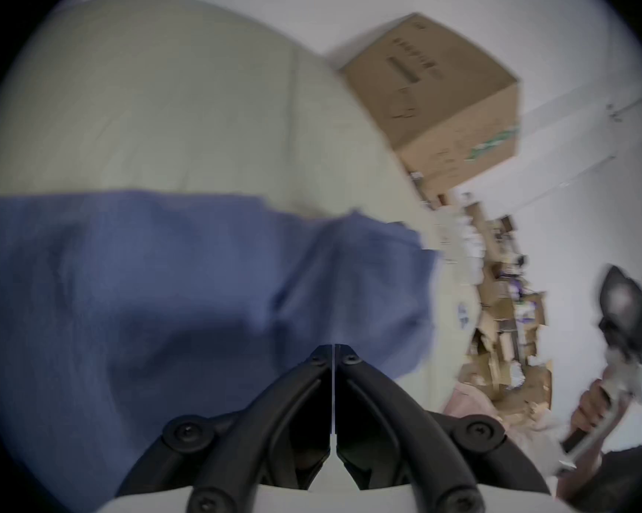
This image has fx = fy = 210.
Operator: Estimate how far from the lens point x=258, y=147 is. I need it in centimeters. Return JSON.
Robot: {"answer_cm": 17.0}
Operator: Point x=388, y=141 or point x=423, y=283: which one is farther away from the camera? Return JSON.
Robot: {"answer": "point x=388, y=141"}
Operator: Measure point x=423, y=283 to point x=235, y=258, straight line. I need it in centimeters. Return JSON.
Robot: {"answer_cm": 16.4}
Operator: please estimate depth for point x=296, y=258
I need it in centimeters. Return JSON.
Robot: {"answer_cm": 14.7}
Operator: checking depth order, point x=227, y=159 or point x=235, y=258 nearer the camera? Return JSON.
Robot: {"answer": "point x=235, y=258"}
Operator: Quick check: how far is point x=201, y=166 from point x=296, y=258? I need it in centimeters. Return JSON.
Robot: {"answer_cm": 9.4}
